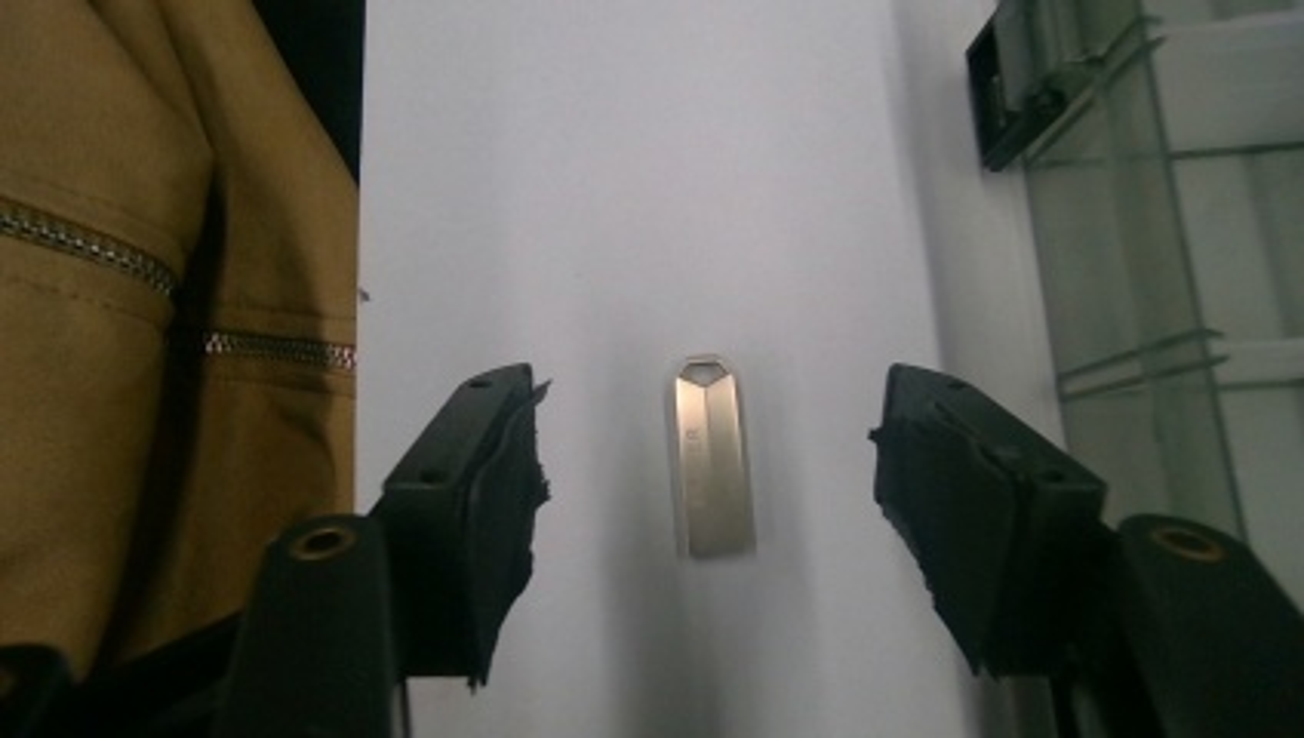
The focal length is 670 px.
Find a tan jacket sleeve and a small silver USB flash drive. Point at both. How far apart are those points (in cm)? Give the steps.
Tan jacket sleeve: at (109, 309), depth ≈ 14.1 cm
Small silver USB flash drive: at (711, 456), depth ≈ 13.0 cm
Difference in the image plane ≈ 13.1 cm
Depth difference = 14.1 - 13.0 = 1.1 cm
Straight-line distance = sqrt(difference in the image plane^2 + depth difference^2) = sqrt(13.1^2 + 1.1^2) = 13.1 cm
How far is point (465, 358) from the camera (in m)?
0.14
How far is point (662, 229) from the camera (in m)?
0.14
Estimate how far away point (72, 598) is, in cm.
13.1
